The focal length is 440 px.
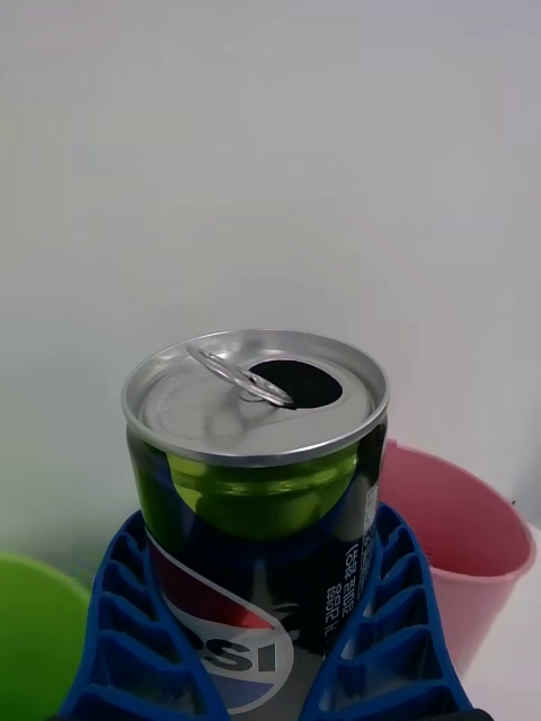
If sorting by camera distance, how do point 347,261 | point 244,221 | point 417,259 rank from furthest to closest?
point 417,259 > point 347,261 > point 244,221

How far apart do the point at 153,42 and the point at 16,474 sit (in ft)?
0.77

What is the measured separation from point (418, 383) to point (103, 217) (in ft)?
1.11

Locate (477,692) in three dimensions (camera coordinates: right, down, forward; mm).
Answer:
(214, 339, 451)

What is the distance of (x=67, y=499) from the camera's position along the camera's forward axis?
0.27 metres

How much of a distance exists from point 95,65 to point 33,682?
31.0cm

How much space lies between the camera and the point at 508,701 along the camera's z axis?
0.45 metres

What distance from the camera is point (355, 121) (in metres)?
0.29

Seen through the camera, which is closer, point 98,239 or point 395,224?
point 98,239

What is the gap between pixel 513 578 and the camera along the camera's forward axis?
0.29 metres

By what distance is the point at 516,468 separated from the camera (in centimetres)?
65.4

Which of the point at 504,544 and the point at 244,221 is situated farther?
the point at 504,544

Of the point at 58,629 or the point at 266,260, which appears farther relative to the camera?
the point at 266,260

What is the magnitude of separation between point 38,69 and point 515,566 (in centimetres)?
41.1

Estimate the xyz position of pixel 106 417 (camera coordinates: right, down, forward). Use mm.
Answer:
(-96, 32, 261)

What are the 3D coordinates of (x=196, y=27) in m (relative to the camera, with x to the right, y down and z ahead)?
(-0.036, -0.167, 0.218)

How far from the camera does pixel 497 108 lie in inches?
14.65

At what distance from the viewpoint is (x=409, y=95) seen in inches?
12.30

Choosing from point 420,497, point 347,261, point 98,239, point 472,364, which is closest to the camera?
point 98,239

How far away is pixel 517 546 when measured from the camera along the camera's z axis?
1.090 ft

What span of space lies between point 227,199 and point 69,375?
134 mm

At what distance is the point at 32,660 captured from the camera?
230 mm

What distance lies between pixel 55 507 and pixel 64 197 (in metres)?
0.18
